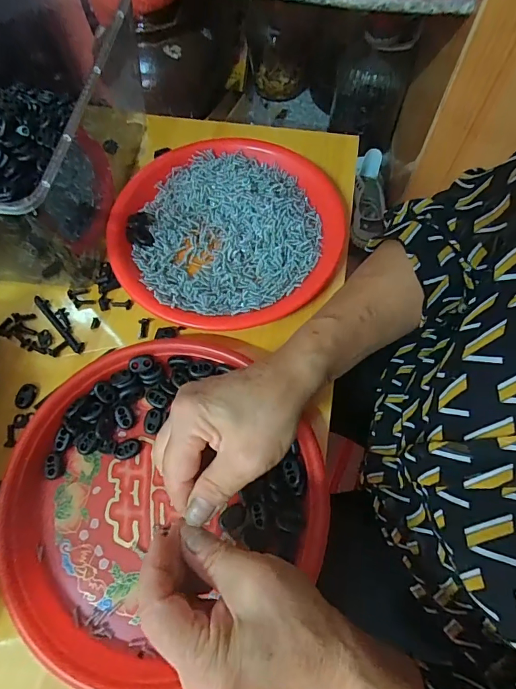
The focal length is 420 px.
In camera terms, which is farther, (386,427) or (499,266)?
(386,427)

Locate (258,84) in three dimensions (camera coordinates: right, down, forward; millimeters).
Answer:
(-1, -740, 1147)

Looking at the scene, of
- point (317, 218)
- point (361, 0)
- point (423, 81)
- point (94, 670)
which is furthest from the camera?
point (423, 81)

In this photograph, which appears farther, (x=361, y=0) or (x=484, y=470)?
(x=361, y=0)

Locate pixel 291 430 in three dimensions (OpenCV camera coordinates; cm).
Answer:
(1.8, 4.8, 24.0)

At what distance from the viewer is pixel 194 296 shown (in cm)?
38.6

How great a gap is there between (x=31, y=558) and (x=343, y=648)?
0.227 metres

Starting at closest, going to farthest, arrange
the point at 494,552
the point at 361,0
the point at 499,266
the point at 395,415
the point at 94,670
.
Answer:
the point at 494,552
the point at 499,266
the point at 94,670
the point at 395,415
the point at 361,0

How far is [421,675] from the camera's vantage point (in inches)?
9.47

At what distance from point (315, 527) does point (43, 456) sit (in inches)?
8.67

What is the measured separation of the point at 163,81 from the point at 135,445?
2.971 ft

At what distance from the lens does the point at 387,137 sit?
3.610 feet

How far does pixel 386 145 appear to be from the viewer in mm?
1124

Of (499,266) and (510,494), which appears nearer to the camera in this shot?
(510,494)

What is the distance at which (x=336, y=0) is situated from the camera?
554 millimetres

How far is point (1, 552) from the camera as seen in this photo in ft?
0.985

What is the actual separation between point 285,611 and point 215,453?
0.278ft

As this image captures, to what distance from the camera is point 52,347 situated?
0.379 m

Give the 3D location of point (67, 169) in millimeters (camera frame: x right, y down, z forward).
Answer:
(-197, -182, 414)

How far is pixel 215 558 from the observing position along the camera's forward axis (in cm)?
23.5

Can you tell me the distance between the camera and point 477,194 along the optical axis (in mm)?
298

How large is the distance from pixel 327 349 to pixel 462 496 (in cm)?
10.8

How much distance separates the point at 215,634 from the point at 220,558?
3.5 centimetres
